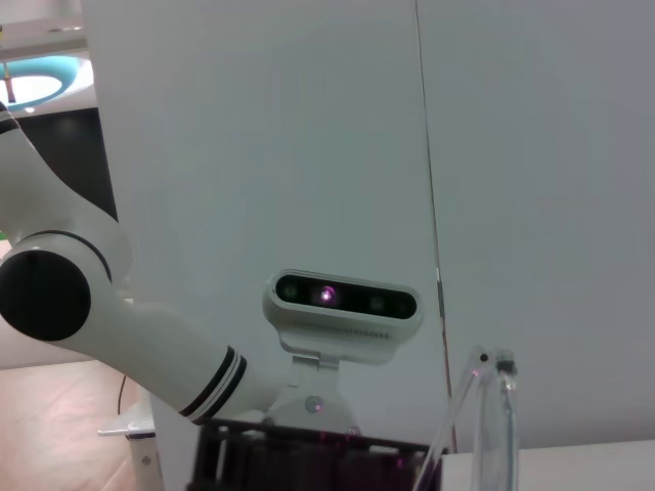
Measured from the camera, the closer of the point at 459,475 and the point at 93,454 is the point at 459,475.
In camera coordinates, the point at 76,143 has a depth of 3742 millimeters.
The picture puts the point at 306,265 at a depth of 775 millimeters.
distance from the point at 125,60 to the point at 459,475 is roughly 630 millimeters
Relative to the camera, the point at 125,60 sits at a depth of 761 millimeters.
